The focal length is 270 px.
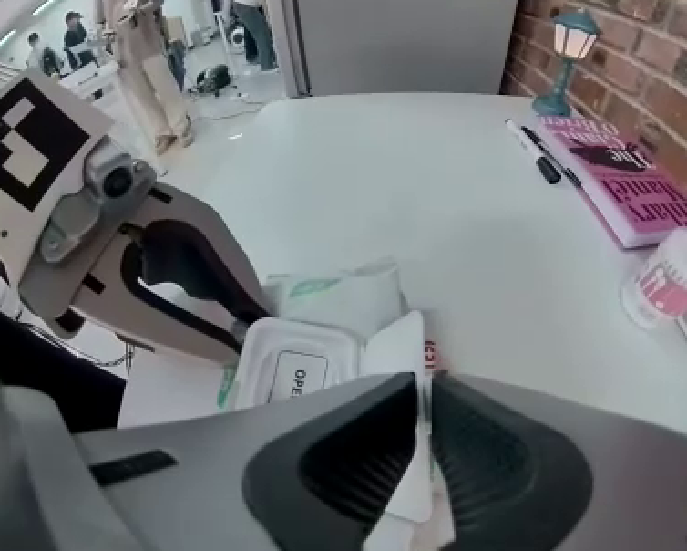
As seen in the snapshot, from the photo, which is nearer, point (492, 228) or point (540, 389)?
point (540, 389)

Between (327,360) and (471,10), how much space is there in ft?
2.314

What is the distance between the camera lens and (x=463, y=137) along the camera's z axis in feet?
1.045

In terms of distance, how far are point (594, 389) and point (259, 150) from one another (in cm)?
45.0

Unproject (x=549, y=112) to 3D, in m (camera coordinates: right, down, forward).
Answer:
(0.331, -0.274, 0.324)

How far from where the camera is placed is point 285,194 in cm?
30.2

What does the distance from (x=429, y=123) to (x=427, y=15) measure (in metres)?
0.338

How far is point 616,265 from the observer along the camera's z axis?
0.174 metres

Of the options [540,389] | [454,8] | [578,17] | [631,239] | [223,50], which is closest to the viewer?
[540,389]

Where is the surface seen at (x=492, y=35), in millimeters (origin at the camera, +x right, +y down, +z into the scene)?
(306, -547, 423)

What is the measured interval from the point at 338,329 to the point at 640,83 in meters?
0.510

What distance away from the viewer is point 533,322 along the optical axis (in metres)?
0.172

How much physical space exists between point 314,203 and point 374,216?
67mm

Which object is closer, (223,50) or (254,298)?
(254,298)

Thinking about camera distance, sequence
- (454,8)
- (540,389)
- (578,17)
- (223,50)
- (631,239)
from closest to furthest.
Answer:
(540,389)
(631,239)
(578,17)
(454,8)
(223,50)

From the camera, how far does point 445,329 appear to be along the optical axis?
0.186 meters

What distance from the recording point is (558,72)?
0.358m

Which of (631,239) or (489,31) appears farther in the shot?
(489,31)

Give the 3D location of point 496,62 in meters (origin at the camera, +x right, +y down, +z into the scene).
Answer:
(0.340, -0.513, 0.474)

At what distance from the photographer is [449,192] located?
10.32 inches

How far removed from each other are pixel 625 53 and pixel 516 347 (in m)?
0.480

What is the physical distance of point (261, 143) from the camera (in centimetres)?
38.0

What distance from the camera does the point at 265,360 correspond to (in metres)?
0.157
